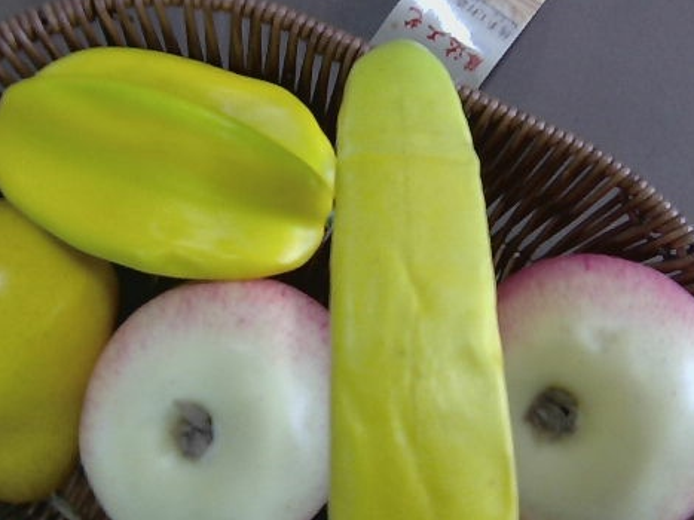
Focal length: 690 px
Operator: Identify whichever of the point at (583, 69) and the point at (583, 284) lies farther from the camera.
Robot: Probably the point at (583, 69).
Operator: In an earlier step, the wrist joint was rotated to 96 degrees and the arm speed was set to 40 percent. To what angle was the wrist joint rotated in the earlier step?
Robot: 96 degrees
Operator: Please tell me the depth of the basket near (621, 220) as seen from the camera.
Robot: 8.8 inches from the camera.
Operator: How far is the starfruit near (161, 182) beyond the point at (385, 248) as seen from the camera?
Robot: 3.7 inches behind.
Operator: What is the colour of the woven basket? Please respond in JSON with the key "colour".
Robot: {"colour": "brown"}
Operator: Which is at less depth: the point at (354, 281) or the point at (248, 124)?
Robot: The point at (354, 281), I think.
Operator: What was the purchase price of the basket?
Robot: The purchase price of the basket cannot be determined from the photo.
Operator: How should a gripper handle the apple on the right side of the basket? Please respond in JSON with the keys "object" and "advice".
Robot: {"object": "apple on the right", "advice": "Grasp it gently around its rounded sides and lift it clear of the neighbouring long item without squeezing hard."}
